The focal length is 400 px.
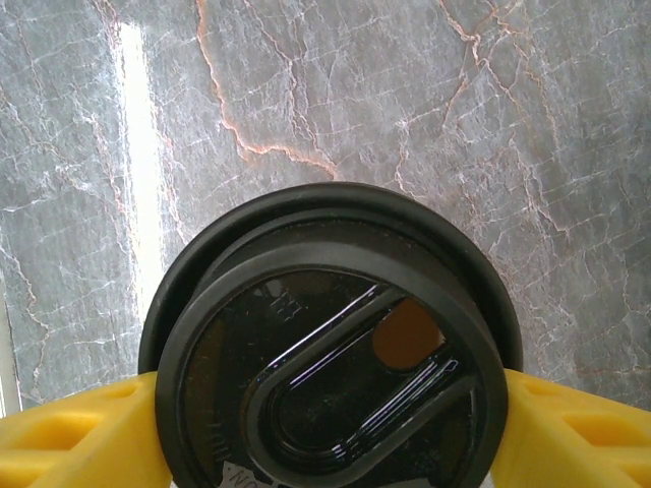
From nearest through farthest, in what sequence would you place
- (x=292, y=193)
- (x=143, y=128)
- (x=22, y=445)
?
(x=22, y=445), (x=292, y=193), (x=143, y=128)

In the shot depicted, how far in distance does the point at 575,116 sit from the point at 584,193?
39 mm

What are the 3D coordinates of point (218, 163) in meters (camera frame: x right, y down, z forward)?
(-0.054, -0.038, 0.193)

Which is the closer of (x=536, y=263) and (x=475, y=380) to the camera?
(x=475, y=380)

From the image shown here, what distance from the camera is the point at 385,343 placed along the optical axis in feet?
0.27

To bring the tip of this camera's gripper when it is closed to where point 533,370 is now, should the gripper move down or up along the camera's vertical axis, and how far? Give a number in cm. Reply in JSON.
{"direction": "down", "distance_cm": 3.4}

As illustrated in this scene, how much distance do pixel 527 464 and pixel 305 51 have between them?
18.3 cm

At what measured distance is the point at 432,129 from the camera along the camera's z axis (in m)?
0.20

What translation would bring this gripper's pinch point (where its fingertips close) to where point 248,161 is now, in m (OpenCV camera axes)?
(-0.040, -0.074, 0.100)

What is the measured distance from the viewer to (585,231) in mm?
204

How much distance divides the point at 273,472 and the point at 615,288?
0.21 meters

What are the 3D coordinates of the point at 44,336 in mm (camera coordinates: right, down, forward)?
(-144, 48, 198)

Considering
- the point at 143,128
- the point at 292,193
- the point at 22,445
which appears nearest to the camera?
the point at 22,445

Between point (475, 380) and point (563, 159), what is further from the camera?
point (563, 159)

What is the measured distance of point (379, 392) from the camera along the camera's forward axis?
0.08 meters

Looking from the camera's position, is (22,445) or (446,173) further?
(446,173)

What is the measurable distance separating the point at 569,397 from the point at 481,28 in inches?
7.03

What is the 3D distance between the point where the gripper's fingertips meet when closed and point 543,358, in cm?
16.5

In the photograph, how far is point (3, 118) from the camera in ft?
0.61

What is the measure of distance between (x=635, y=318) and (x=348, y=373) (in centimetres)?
20.4

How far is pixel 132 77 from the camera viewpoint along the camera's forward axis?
0.19 meters

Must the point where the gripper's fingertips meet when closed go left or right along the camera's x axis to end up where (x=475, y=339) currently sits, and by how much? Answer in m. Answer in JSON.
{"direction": "right", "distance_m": 0.027}

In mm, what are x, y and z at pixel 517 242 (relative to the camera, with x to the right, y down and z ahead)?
(96, 1, 203)

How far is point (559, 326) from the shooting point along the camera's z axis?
0.21 meters

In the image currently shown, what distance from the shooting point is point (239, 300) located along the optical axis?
3.07 inches

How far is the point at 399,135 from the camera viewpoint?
195 millimetres

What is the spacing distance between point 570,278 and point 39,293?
0.27 metres
